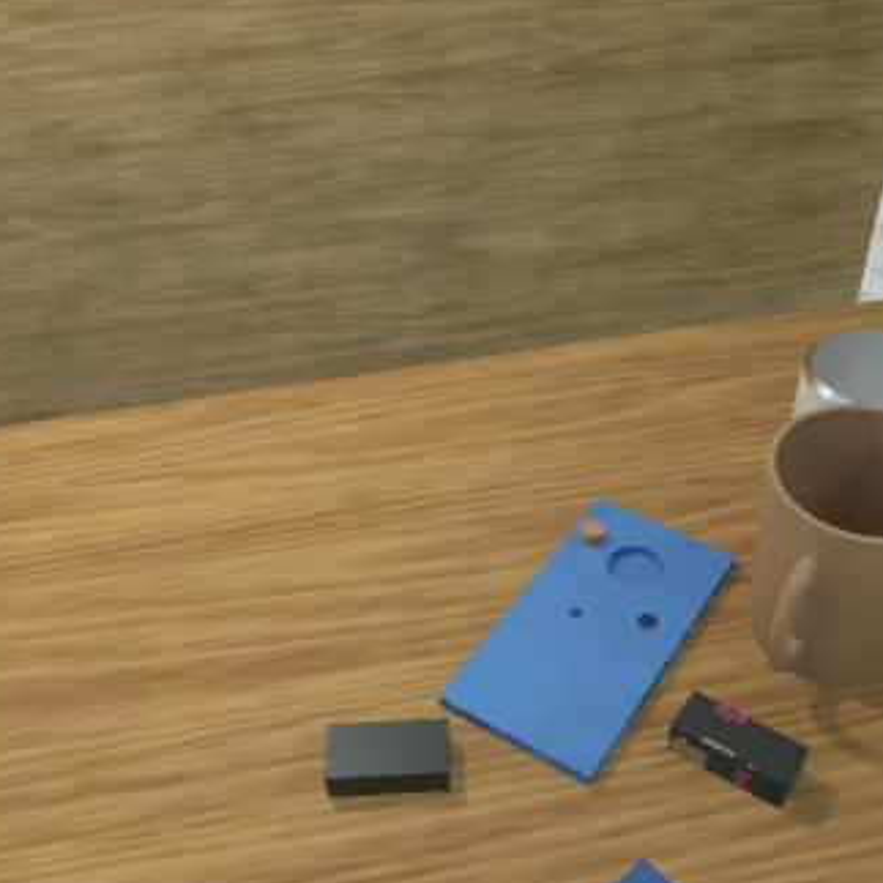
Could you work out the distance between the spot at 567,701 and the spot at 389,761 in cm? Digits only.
9.8
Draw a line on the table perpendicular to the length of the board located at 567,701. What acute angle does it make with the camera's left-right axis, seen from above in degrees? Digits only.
37
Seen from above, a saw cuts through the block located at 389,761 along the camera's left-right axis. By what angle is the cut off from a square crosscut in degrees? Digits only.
88
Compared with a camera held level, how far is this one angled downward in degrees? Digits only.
43
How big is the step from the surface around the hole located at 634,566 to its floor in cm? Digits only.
0.7
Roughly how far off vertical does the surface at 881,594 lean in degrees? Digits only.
3
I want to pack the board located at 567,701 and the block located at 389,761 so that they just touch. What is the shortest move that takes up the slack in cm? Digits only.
1.3
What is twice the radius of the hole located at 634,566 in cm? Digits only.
3.2
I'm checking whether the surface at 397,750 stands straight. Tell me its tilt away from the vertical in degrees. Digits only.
90
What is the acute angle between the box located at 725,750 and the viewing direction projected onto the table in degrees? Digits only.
51
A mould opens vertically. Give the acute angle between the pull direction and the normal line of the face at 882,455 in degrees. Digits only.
87
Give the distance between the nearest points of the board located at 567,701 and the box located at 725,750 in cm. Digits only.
2.3
